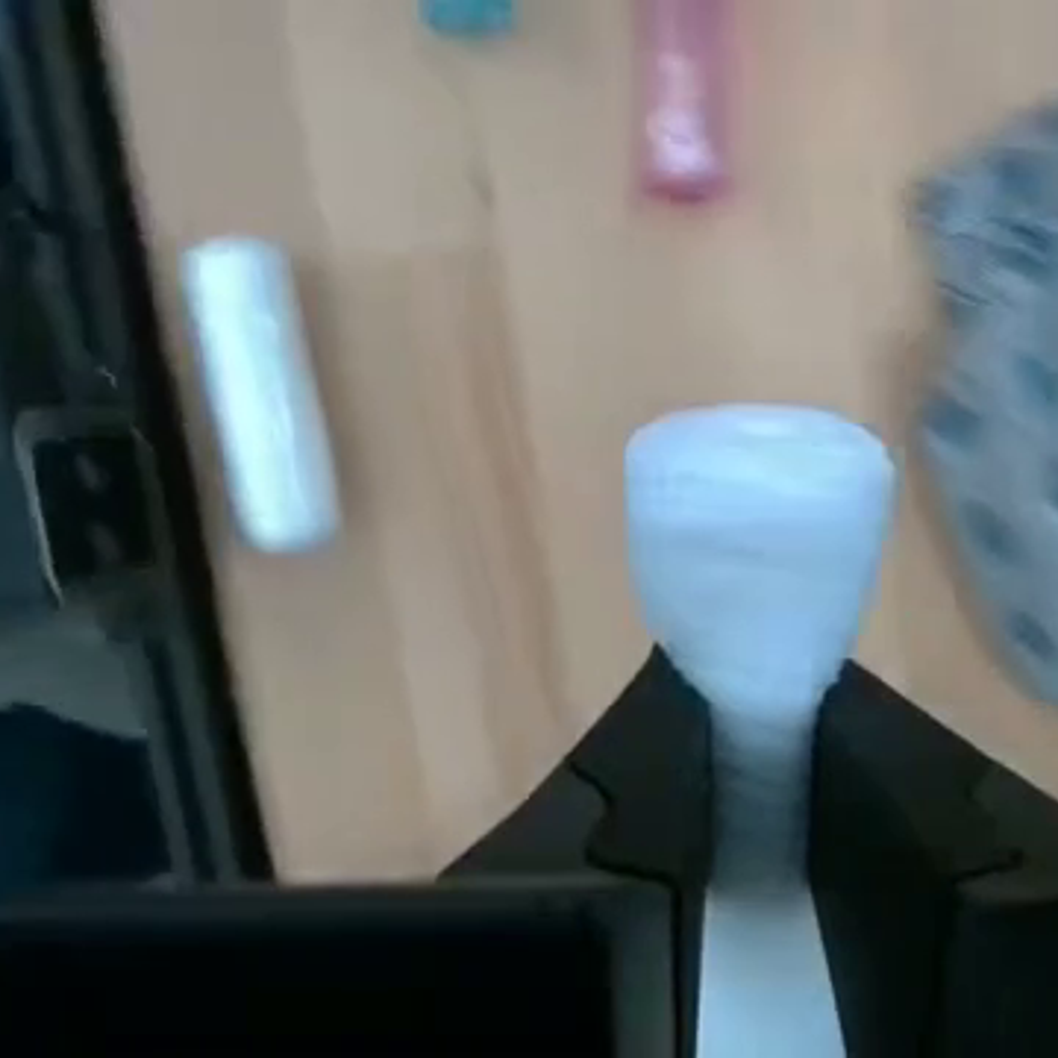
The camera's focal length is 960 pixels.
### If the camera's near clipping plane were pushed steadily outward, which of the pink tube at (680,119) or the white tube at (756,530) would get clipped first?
The white tube.

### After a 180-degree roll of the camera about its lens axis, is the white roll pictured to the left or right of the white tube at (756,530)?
Right.

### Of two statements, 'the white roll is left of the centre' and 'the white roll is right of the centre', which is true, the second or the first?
The first.

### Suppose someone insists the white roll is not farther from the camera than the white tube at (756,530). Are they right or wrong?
Wrong.

